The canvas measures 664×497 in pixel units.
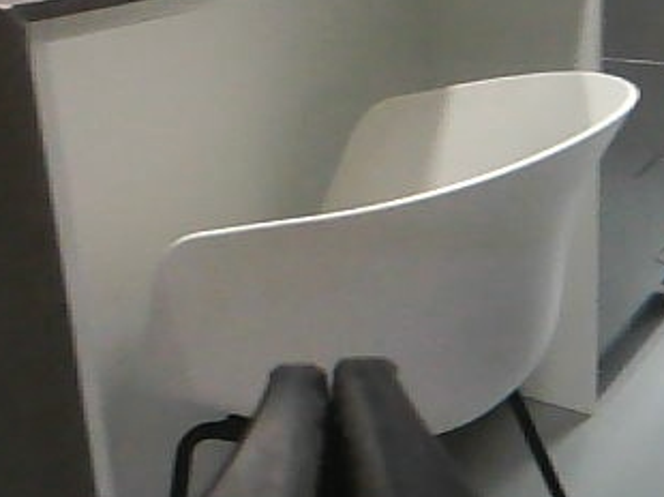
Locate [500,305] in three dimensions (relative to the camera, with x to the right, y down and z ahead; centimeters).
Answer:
(15.3, 5.2, 97.6)

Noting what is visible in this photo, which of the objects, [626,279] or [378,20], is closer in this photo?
[378,20]

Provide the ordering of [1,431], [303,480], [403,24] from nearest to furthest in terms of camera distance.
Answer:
[303,480]
[1,431]
[403,24]

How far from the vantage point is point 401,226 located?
88.7 cm

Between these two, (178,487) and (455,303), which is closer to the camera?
(455,303)

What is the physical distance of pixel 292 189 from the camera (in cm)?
136.7

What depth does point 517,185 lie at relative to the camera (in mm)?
893

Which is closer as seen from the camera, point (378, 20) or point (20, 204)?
point (20, 204)

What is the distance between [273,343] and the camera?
1.001 meters

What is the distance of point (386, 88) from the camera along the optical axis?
1.635 metres

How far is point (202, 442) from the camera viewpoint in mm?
1179

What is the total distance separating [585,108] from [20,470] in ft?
2.352

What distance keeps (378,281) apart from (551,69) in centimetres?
97.2

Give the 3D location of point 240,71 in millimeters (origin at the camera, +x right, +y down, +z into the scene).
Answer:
(-100, -194, 1155)

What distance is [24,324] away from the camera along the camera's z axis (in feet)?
2.860

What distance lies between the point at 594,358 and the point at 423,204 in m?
1.161

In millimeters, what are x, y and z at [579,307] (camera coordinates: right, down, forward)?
(441, 104, 1914)

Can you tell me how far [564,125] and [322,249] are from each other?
0.461m

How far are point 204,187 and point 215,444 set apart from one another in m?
0.303

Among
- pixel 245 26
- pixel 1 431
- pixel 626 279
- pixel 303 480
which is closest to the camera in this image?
pixel 303 480

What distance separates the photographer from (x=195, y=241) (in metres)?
0.943

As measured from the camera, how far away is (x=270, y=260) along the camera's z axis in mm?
935

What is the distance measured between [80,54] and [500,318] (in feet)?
1.453
